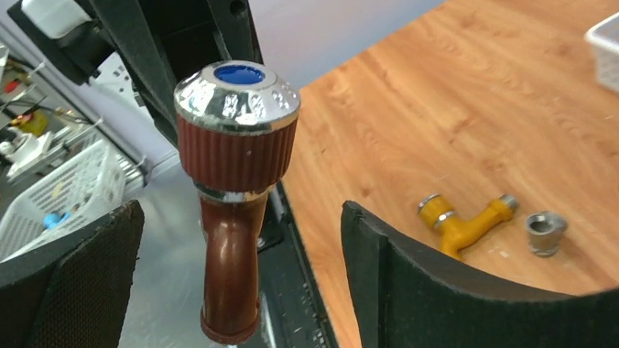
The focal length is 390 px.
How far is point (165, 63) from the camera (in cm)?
19.1
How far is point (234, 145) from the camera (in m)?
0.107
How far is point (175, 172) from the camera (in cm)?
89.9
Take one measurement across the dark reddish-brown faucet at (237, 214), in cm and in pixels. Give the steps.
Physical size ≈ 9.0 cm
Opposite edges: (237, 61), (237, 342)
Apparent size = 342 − 61 = 281 px
